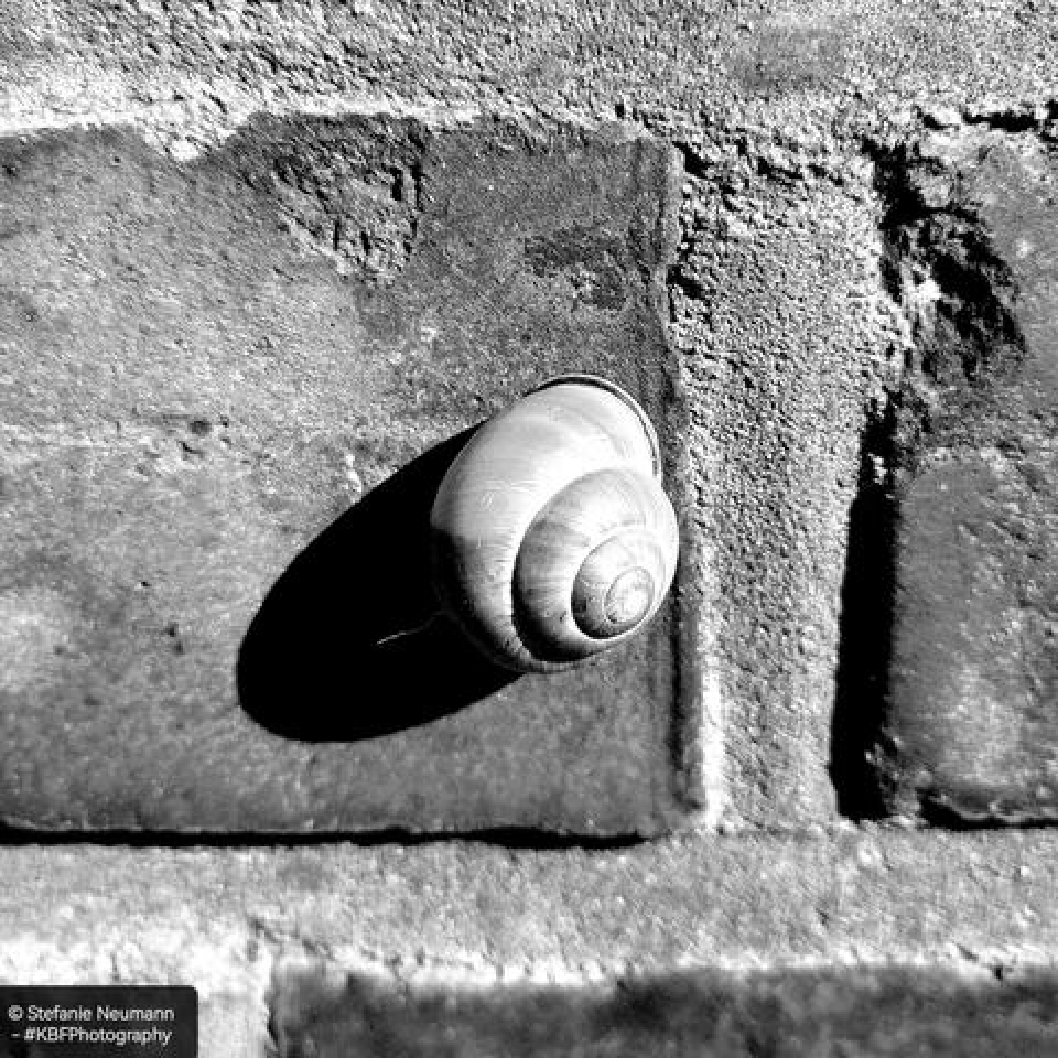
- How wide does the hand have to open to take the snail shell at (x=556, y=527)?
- 0.023m
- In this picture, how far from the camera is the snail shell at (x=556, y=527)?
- 0.126m
